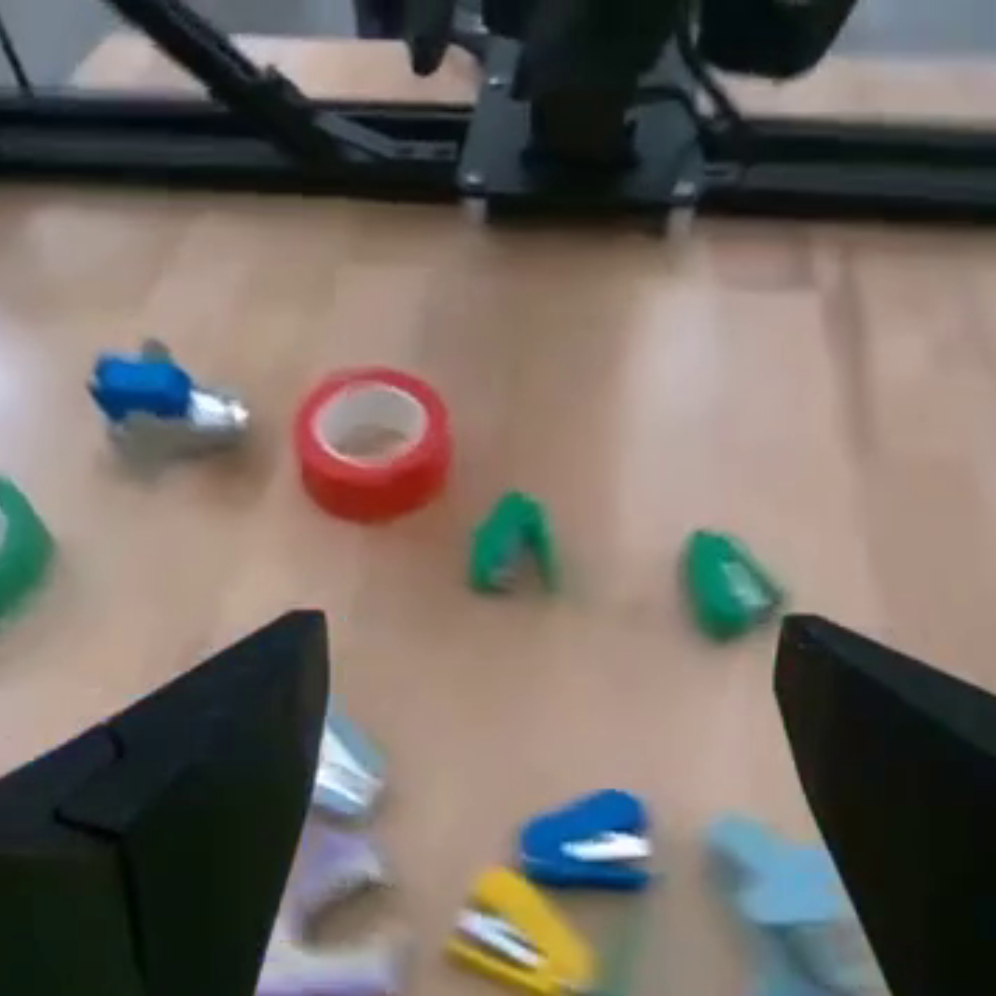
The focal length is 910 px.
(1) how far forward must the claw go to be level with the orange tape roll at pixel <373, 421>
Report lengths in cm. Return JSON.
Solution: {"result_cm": 26.4}
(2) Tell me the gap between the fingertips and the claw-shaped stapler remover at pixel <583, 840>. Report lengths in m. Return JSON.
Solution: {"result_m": 0.173}
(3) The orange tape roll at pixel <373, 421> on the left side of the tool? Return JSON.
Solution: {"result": true}
